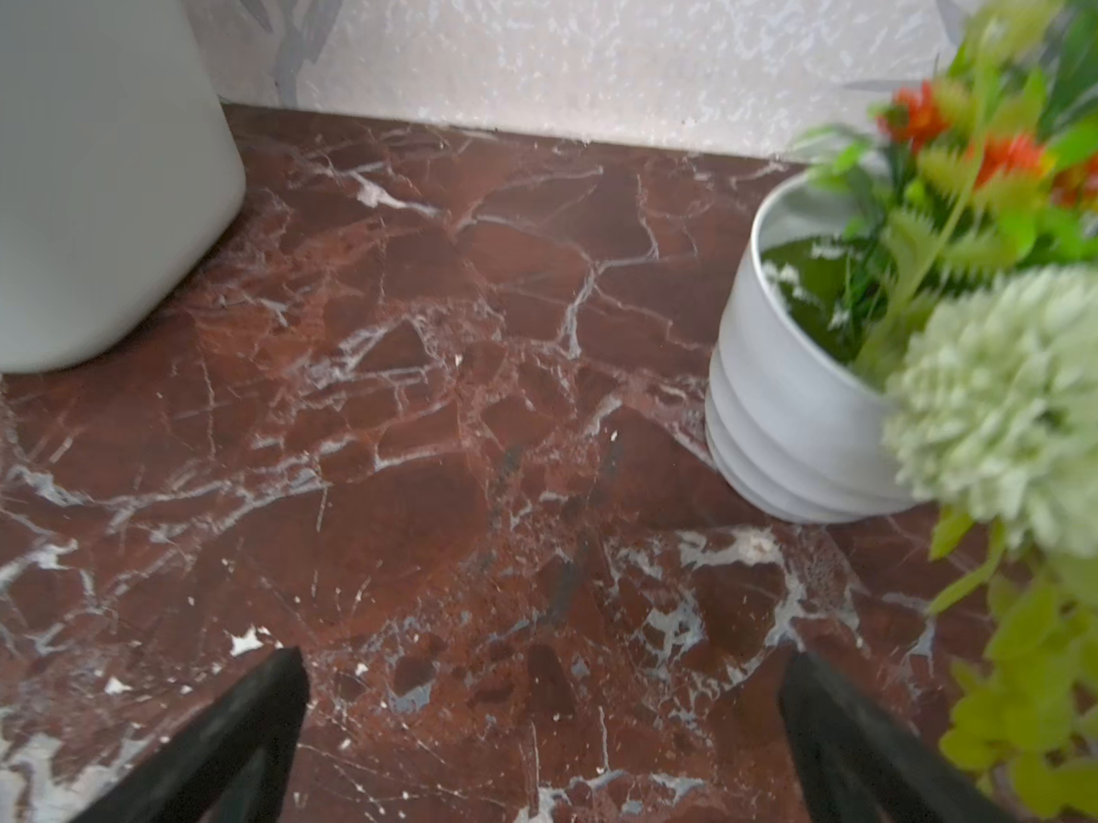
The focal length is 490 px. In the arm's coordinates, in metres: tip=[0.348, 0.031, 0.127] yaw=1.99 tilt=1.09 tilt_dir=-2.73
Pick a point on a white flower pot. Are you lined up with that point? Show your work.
White flower pot: at (790, 416)
Spot straight below the gripper: (522, 722)
Offset right in the image: about 0.097 m
Offset up in the image: about 0.084 m
Image right, in the arm's axes = (cos(yaw), sin(yaw)) = (cos(1.99), sin(1.99)) = (-0.407, 0.913)
Image up, in the arm's axes = (-sin(yaw), cos(yaw)) = (-0.913, -0.407)
Move = offset right * image right + offset up * image up = 0.097 * (-0.407, 0.913) + 0.084 * (-0.913, -0.407) = (-0.116, 0.054) m
Goal = tip + move = (0.348, 0.031) + (-0.116, 0.054) = (0.232, 0.085) m
Length of the move = sqrt((-0.116)^2 + 0.054^2) = 0.128 m
Lined up (within 0.02 m)? 0.128 >= 0.02, so no
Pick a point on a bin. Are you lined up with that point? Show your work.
Bin: at (29, 149)
Spot straight below the gripper: (522, 722)
Offset right in the image: about -0.215 m
Offset up in the image: about 0.190 m
Image right, in the arm's axes = (cos(yaw), sin(yaw)) = (cos(1.99), sin(1.99)) = (-0.407, 0.913)
Image up, in the arm's axes = (-sin(yaw), cos(yaw)) = (-0.913, -0.407)
Move = offset right * image right + offset up * image up = -0.215 * (-0.407, 0.913) + 0.190 * (-0.913, -0.407) = (-0.086, -0.274) m
Goal = tip + move = (0.348, 0.031) + (-0.086, -0.274) = (0.262, -0.243) m
Length of the move = sqrt((-0.086)^2 + (-0.274)^2) = 0.287 m
Lined up (within 0.02 m)? 0.287 >= 0.02, so no
